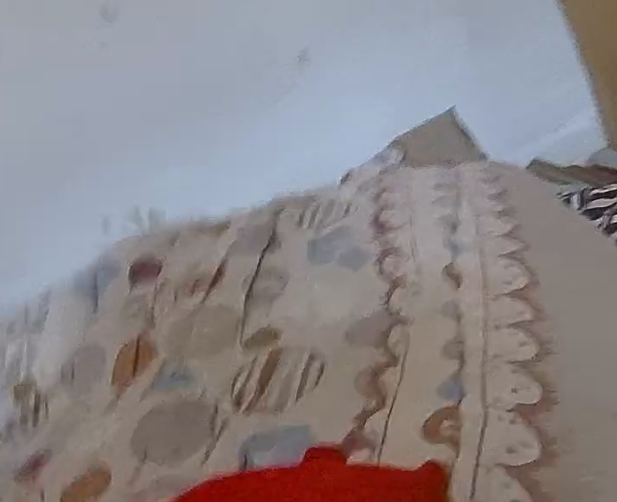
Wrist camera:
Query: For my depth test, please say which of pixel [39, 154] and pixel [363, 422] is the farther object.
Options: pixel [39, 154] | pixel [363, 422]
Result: pixel [39, 154]
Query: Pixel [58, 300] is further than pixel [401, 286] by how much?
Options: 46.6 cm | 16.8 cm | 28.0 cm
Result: 16.8 cm
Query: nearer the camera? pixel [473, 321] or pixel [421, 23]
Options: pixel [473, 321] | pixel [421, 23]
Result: pixel [473, 321]
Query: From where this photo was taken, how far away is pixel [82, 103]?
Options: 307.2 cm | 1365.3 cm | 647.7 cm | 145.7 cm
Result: 145.7 cm
